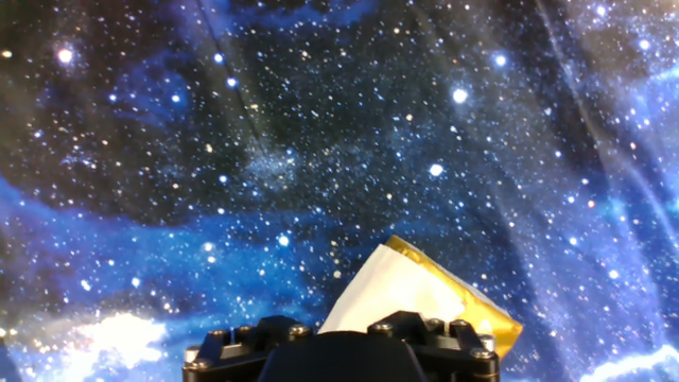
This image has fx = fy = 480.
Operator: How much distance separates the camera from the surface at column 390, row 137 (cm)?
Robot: Its depth is about 33.2 centimeters.
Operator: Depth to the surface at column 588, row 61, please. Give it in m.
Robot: 0.336 meters from the camera.
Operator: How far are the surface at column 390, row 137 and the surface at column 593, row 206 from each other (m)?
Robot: I get 0.151 meters.
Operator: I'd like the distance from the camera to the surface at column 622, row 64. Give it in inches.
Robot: The camera is 13.3 inches from the surface at column 622, row 64.
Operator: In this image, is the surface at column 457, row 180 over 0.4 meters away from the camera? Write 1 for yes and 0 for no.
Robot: 0
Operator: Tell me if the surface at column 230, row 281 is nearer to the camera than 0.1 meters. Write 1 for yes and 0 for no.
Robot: 0
